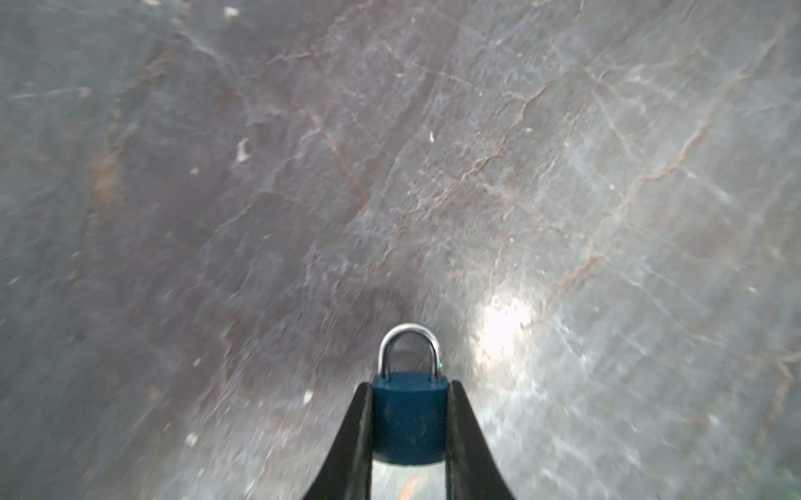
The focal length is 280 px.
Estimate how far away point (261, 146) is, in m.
0.107
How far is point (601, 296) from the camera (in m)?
0.110
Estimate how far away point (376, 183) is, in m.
0.108
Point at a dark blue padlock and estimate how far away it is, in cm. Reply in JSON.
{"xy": [410, 394], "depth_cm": 8.6}
